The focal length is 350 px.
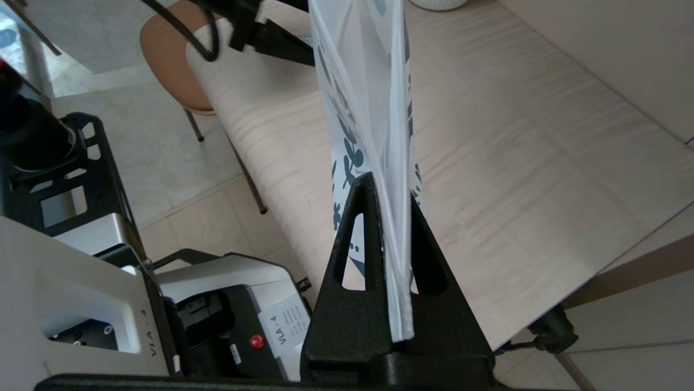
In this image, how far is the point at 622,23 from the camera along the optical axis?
1.077 ft

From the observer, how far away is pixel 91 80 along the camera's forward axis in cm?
157.3

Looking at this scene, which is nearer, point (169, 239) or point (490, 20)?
point (490, 20)

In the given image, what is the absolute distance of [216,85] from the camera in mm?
402

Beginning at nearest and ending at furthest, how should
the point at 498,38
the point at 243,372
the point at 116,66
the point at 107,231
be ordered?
the point at 498,38 < the point at 107,231 < the point at 243,372 < the point at 116,66

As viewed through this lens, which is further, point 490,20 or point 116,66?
point 116,66

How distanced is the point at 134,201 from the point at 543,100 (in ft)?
4.387

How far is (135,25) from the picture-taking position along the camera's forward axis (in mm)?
1735

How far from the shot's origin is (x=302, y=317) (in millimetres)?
776

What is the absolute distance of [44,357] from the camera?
0.249 metres

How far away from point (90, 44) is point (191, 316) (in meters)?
1.621

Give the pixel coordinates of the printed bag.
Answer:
[374, 108]

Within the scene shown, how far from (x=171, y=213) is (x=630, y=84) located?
1.273 meters

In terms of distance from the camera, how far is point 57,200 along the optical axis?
0.518m

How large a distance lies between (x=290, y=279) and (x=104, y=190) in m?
0.430

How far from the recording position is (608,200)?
0.987 feet

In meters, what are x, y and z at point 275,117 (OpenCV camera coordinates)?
(-0.079, -0.082, 0.364)

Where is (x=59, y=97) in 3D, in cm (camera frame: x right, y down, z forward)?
(-130.1, -44.0, 153.9)
